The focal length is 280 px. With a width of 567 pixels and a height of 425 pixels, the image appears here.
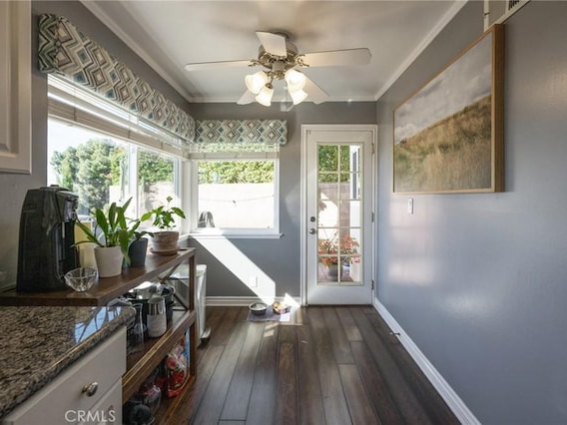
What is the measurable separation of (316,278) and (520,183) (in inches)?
86.9

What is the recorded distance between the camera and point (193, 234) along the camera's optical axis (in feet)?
10.1

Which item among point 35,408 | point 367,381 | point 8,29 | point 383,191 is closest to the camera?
point 35,408

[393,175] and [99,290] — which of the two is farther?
[393,175]

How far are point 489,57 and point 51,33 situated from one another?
2.03 m

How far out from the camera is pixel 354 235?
3.08 meters

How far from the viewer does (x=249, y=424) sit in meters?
1.48

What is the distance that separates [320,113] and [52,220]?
8.62 feet

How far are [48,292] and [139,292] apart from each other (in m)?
0.64

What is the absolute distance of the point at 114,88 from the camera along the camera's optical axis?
164cm

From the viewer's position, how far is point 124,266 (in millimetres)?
1360

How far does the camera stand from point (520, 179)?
1.16 metres

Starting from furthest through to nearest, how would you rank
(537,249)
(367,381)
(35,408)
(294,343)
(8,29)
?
(294,343)
(367,381)
(537,249)
(8,29)
(35,408)

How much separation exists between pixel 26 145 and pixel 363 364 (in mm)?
2240

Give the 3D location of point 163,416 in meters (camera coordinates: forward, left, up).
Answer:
(1.51, 0.66, -1.11)

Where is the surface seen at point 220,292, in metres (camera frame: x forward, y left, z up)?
(3.12, 0.72, -0.91)

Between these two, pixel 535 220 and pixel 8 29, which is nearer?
pixel 8 29

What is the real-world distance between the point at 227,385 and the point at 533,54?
2323 mm

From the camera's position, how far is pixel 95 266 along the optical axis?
1.22 m

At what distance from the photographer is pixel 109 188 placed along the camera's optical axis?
1888mm

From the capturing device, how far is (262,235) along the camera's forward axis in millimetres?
3094

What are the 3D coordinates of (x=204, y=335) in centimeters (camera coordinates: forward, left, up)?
(234, 67, -104)

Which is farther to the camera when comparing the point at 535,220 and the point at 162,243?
the point at 162,243
